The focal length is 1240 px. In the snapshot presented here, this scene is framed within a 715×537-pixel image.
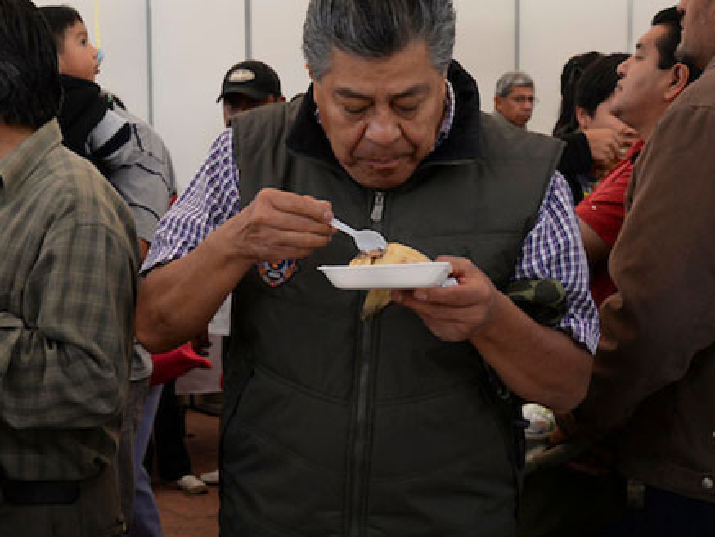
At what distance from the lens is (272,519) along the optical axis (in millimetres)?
2067

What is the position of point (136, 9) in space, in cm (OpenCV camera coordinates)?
(-137, -160, 763)

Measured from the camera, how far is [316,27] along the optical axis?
1988 mm

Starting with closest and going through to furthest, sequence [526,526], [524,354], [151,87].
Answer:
[524,354], [526,526], [151,87]

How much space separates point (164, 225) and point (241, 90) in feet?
11.1

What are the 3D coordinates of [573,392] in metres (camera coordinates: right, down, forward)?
(0.34, 0.20, 2.08)

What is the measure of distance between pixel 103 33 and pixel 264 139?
562cm

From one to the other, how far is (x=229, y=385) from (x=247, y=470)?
163mm

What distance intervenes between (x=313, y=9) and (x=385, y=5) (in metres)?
0.12

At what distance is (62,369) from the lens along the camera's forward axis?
2154 mm

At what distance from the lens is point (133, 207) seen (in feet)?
13.0

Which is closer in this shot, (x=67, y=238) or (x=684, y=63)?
(x=67, y=238)

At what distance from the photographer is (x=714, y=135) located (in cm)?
233

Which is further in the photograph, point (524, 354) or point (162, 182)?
point (162, 182)

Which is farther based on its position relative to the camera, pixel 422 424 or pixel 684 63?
pixel 684 63

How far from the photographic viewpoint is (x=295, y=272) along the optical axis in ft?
6.84

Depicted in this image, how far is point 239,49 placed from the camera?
7.74 metres

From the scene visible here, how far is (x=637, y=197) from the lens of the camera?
2.42 meters

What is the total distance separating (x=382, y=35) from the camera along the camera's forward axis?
1929mm

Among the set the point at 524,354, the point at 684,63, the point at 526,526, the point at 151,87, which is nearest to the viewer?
the point at 524,354

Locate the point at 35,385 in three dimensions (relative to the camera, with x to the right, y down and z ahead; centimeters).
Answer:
(-57, 21, 213)

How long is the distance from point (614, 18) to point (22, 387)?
8.36m

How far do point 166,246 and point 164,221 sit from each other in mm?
64
